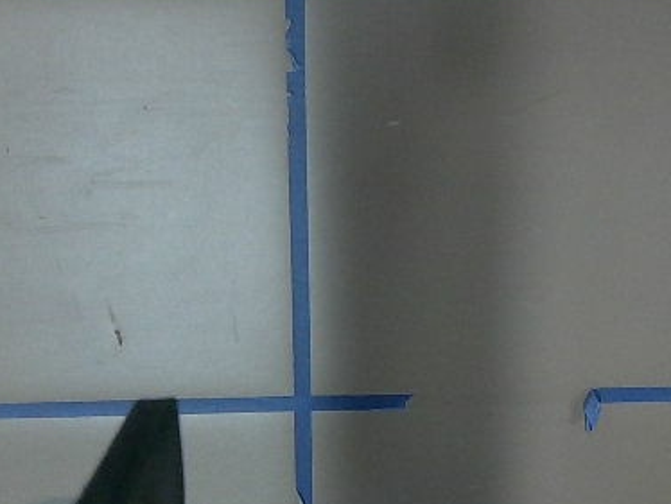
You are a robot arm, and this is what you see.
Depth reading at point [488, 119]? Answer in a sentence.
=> It's roughly 438 millimetres from the lens.
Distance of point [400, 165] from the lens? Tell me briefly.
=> 446 millimetres from the camera.
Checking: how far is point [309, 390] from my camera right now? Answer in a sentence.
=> Point [309, 390] sits about 492 millimetres away.
